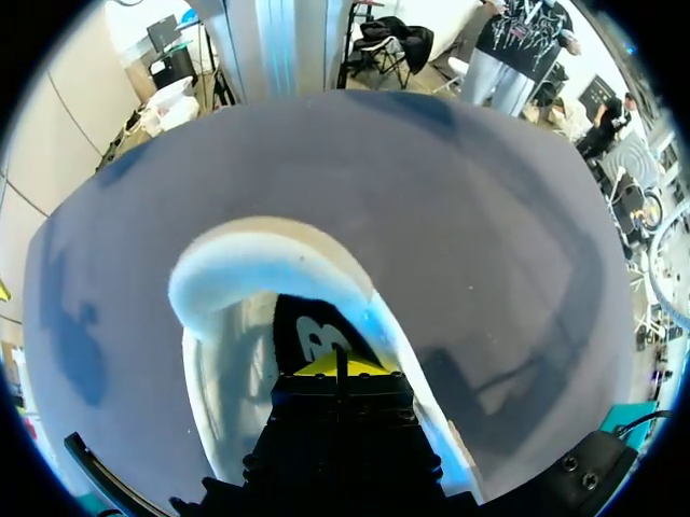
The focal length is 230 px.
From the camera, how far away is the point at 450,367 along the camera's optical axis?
0.148 m

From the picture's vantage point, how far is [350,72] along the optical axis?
4.848 ft

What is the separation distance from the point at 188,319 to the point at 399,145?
235mm

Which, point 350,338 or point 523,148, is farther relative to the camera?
point 523,148

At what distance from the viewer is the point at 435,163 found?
208mm

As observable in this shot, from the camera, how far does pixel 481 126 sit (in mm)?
248

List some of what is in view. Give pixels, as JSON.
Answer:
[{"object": "black insole", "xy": [311, 337]}]

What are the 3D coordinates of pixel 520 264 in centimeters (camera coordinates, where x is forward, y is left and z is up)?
(18.1, -17.9, -0.1)

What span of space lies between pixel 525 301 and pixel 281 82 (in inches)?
24.93

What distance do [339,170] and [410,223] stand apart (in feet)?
0.260

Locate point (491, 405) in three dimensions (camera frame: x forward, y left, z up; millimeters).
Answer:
(138, -128, -123)

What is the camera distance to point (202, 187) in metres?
0.182

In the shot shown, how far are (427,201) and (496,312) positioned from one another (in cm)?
11.8

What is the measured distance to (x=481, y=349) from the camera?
0.154m

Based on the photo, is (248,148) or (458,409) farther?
(248,148)

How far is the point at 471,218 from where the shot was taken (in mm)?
191

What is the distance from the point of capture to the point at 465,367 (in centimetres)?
14.9

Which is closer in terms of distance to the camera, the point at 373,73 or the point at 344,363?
the point at 344,363
